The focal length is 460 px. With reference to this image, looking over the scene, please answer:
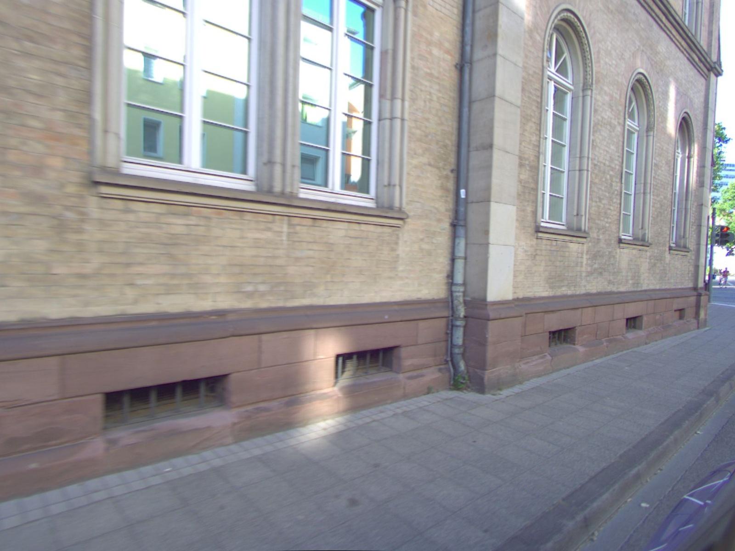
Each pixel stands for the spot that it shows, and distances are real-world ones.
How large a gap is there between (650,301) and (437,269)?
228 inches

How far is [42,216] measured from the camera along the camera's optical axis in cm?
244

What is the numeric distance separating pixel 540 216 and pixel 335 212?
10.2ft

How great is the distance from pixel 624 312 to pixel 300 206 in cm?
638

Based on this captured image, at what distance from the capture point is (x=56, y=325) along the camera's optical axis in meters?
2.51

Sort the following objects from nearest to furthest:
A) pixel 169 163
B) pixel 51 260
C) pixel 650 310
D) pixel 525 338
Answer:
pixel 51 260, pixel 169 163, pixel 525 338, pixel 650 310

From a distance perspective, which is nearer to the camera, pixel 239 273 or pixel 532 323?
pixel 239 273

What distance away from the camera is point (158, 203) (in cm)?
291

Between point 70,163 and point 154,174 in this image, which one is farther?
point 154,174

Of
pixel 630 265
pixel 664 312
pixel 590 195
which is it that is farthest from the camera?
pixel 664 312

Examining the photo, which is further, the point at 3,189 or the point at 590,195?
the point at 590,195

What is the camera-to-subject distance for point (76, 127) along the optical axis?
2.53 metres

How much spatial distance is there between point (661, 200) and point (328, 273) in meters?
8.00

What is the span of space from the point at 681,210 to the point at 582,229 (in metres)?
5.94

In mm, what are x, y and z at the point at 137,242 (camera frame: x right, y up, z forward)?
(-1473, 206, 2811)

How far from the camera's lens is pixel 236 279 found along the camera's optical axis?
10.9 ft

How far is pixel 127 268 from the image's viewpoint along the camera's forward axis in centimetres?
279

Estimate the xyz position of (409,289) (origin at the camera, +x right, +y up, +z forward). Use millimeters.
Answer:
(421, -139, 4690)

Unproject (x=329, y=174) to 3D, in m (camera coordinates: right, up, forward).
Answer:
(-0.36, 0.91, 4.22)

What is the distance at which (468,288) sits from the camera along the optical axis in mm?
5181

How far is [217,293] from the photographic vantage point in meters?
3.21

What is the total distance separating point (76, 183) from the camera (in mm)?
2568

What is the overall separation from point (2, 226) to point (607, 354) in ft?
24.8
